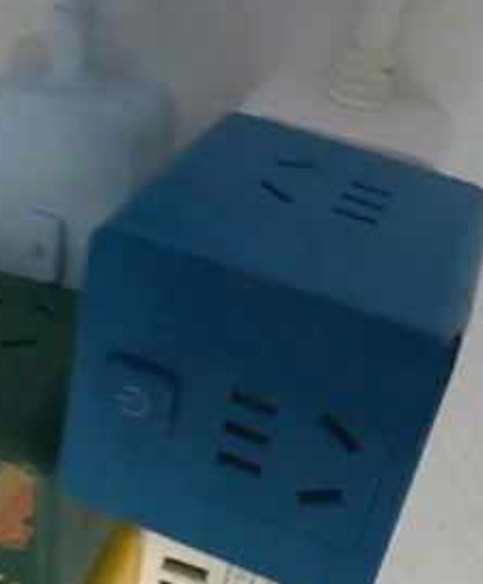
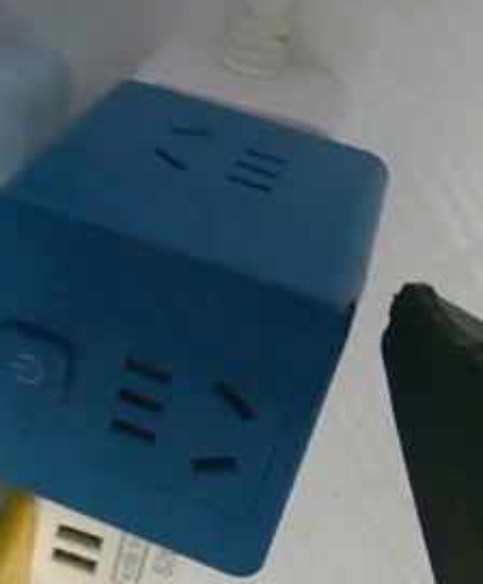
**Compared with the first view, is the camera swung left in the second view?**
no

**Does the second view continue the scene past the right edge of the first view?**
yes

